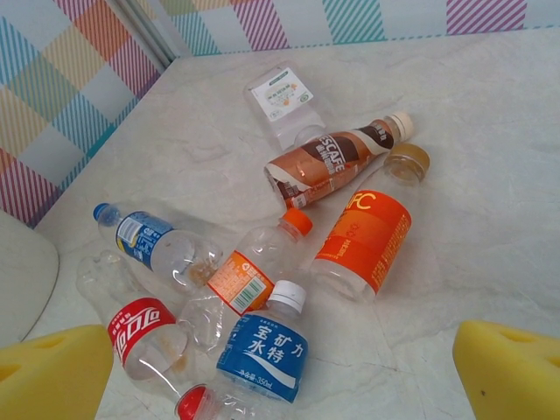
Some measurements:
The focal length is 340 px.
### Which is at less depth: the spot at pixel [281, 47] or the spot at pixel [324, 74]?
the spot at pixel [324, 74]

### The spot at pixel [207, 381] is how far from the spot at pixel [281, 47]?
561 mm

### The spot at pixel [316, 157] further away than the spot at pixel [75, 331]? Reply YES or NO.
YES

